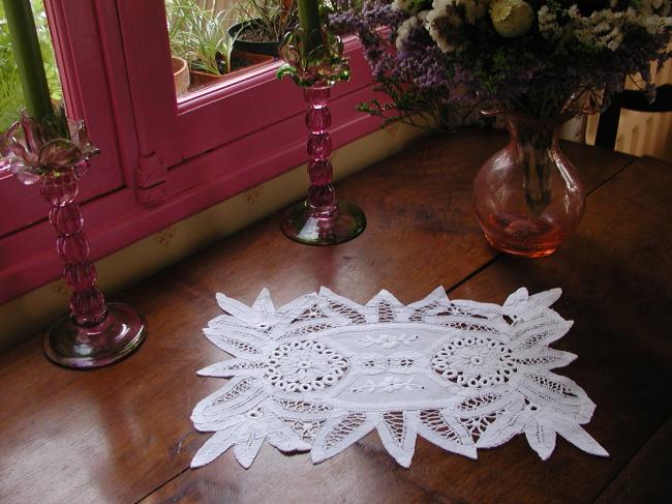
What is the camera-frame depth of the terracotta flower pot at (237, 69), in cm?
131.2
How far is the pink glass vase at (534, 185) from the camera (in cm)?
120.1
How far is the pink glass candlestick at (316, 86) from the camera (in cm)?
128.6
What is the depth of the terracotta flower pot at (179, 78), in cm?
121.5
